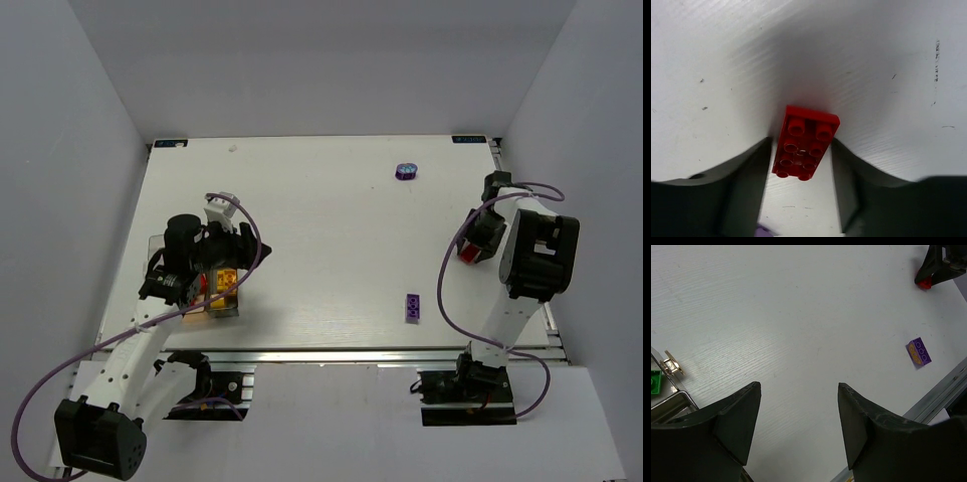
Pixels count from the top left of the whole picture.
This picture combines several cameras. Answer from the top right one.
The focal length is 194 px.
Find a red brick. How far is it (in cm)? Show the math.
Pixel: (804, 143)
Endpoints: (779, 139), (826, 150)
Span in pixels = sqrt((826 - 779)^2 + (150 - 139)^2) = 48 px
Physical span: about 3.1 cm
Distance = focal length * physical span / span in pixels = 194 * 3.1 / 48 = 12.5 cm
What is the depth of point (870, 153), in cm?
16.0
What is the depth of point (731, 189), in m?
0.076
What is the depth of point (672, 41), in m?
0.097
